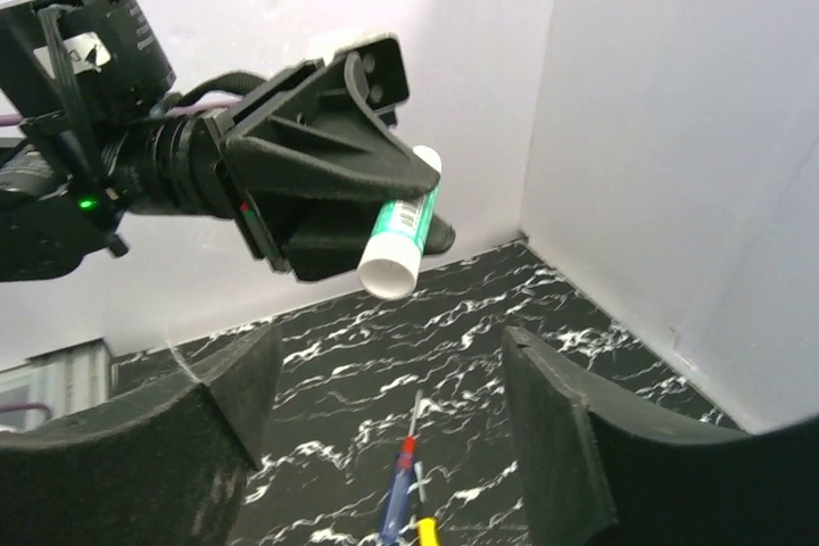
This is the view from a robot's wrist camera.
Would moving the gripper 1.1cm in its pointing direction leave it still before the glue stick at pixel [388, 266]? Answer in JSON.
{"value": true}
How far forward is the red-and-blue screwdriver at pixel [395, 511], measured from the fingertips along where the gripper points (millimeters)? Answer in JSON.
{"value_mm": 60}
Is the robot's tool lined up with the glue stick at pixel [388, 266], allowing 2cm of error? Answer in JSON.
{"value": true}
